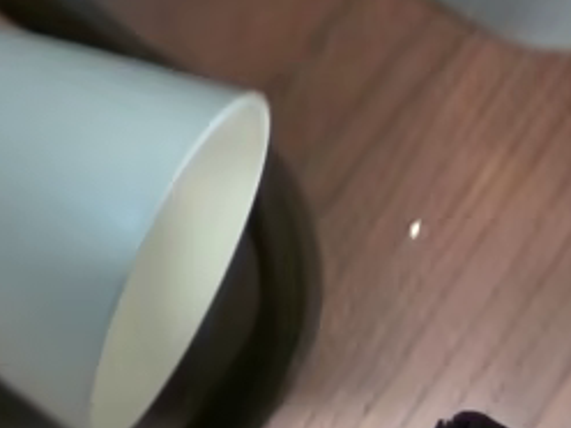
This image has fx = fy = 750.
the point at <533, 146> vs the point at <113, 90>, which is further away
Answer in a sentence.
Of the point at <533, 146> and the point at <113, 90>, the one farther from the camera is the point at <533, 146>.
which is nearer, the point at <150, 327> or the point at <335, 426>
Answer in a sentence.
Between the point at <150, 327> and the point at <335, 426>, the one that comes first in depth is the point at <150, 327>.
The point at <335, 426> from the point at <544, 139>, distance? In centimetres, please. Answer in a sentence.
Measured point to point, the point at <335, 426> and the point at <544, 139> are 8.6cm apart.
Camera-to-point at <544, 139> range? In centimetres, please. Answer in a sentence.
The distance between the lens and the point at <544, 139> is 19.4cm.
Guess how far the point at <235, 304> is from the lens. In centimetres, please. Answer in a sentence.
In camera coordinates, the point at <235, 304> has a depth of 18.7cm.
Checking: how far is the point at <235, 304> from the point at <533, 146>? In centimetres, please. Answer in a sentence.
The direct distance between the point at <235, 304> and the point at <533, 146> works out to 8.1cm.
What's the range from the camera to the point at <210, 24>? In centimetres, please. Answer in a sentence.
The photo places the point at <210, 24> at a depth of 19.3cm.
